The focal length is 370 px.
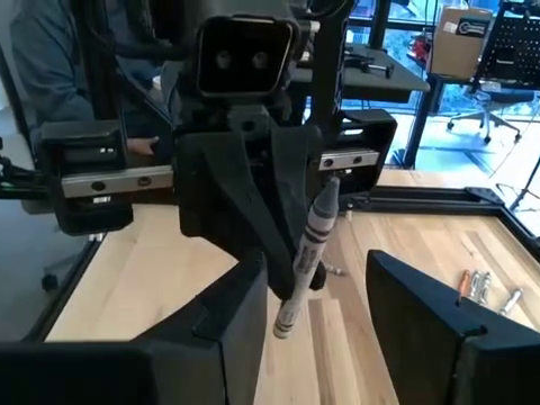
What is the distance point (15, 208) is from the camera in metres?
2.072

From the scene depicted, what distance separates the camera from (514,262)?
23.06 inches

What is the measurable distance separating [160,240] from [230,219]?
45.9 centimetres

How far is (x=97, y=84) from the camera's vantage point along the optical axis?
1.834 ft

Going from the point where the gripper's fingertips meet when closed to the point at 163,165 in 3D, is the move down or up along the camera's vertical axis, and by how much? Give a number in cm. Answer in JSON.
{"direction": "up", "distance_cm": 3.7}

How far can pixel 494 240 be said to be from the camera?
25.08 inches

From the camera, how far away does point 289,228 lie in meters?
0.152

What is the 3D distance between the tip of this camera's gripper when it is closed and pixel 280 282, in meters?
0.039

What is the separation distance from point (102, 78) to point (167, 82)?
36.9cm

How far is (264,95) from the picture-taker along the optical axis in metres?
0.198

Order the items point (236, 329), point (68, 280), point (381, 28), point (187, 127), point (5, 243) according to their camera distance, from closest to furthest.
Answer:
point (236, 329) < point (187, 127) < point (68, 280) < point (381, 28) < point (5, 243)

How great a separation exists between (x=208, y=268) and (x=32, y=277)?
4.867 ft

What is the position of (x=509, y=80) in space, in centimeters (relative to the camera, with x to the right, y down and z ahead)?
(139.1, -71.0, 202.5)

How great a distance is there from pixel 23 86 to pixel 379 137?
1.339 metres

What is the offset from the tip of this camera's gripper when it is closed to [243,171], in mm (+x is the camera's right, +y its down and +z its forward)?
(-28, -32, 58)

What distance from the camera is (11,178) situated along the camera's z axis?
0.690 metres

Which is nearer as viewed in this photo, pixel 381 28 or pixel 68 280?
pixel 68 280

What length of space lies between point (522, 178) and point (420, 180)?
2.550 metres

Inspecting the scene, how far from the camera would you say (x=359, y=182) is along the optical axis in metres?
0.239

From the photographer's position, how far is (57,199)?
16.9 cm

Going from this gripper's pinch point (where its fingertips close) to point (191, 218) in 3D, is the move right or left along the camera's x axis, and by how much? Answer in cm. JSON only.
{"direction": "left", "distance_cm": 5.5}

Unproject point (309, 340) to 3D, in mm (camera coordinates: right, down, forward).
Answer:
(50, 171, 449)

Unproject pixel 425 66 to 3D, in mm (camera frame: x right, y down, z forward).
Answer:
(998, -867, 2264)

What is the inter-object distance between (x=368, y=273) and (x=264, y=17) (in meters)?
0.123

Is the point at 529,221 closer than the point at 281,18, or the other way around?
the point at 281,18

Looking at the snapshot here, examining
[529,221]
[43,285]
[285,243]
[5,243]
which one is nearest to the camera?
[285,243]

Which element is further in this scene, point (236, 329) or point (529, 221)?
point (529, 221)
